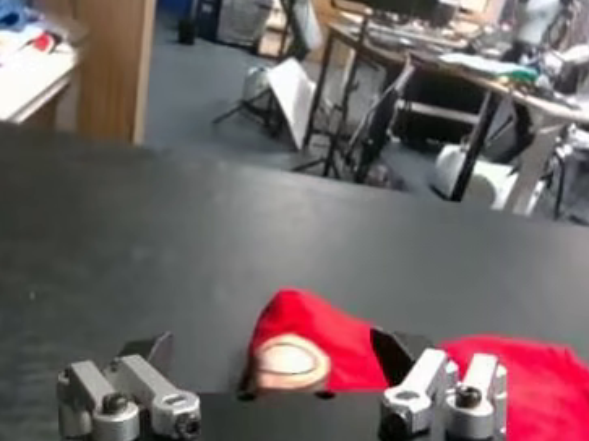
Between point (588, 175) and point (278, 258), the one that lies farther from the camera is point (588, 175).
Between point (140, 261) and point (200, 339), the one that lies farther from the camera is point (140, 261).
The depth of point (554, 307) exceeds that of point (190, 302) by 5in.
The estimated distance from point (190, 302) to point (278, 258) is 4in.
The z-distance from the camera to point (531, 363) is 14in.
